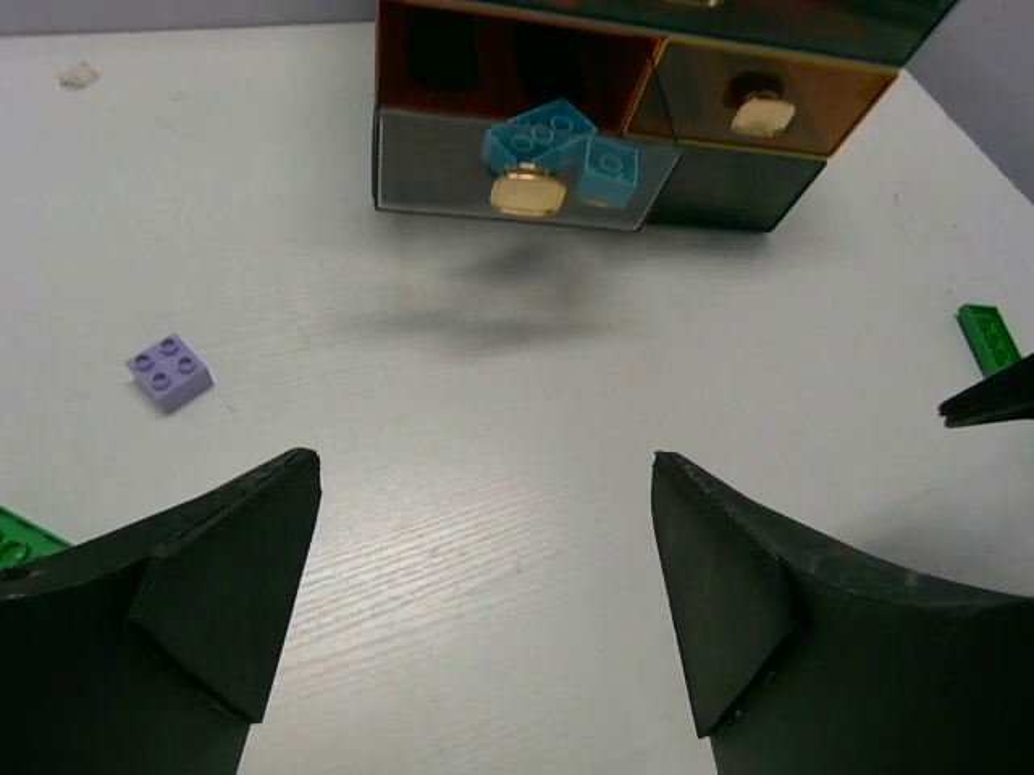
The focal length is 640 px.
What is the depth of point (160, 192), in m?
0.43
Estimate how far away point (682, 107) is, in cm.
41.0
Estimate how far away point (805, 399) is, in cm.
45.8
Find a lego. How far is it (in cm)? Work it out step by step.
Pixel: (167, 370)
Opposite edges: (152, 347), (190, 399)
Apparent span = sqrt((190 - 152)^2 + (399 - 347)^2) = 64 px
Actual span: about 3.6 cm
Distance = focal length * actual span / apparent span = 640 * 3.6 / 64 = 36.0 cm
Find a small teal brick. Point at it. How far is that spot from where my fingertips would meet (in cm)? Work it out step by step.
Where the fingertips would meet: pixel (481, 465), depth: about 14.9 cm
Small teal brick: pixel (608, 181), depth: about 35.1 cm
Ahead = object depth - fingertip depth = 35.1 - 14.9 = 20.2 cm
Right of the fingertips: about 6.3 cm
Down from the fingertips: about -13.4 cm
Distance = sqrt(ahead^2 + right^2 + down^2) = sqrt(20.2^2 + 6.3^2 + (-13.4)^2) = 25.0 cm
